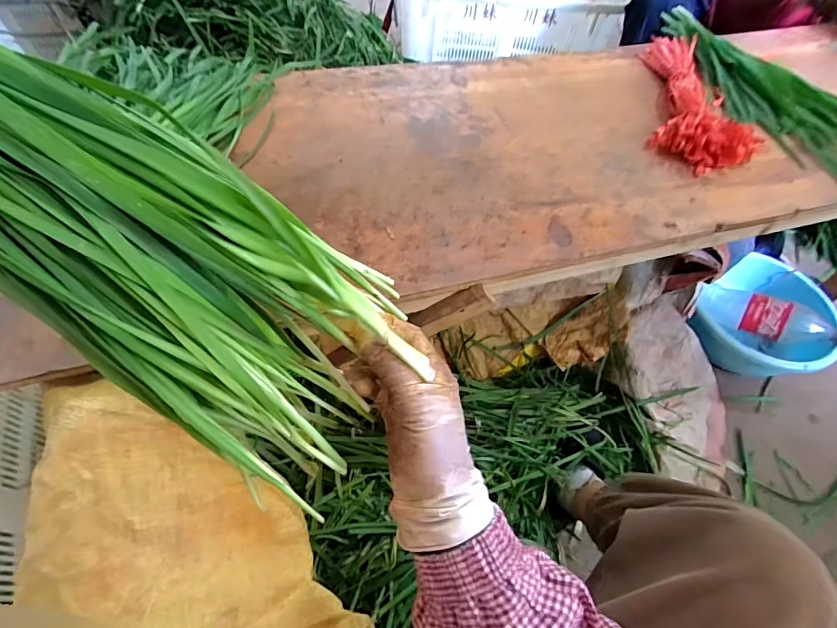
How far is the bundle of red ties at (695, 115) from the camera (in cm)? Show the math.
Edges: (649, 44), (733, 168)
Actual span ≈ 22.7 cm
Span in the image = √((733 − 649)² + (168 − 44)²) = 150 px
Focal length ≈ 420 px
Distance = focal length × actual span ÷ span in the image = 420 × 22.7 ÷ 150 = 63.6 cm
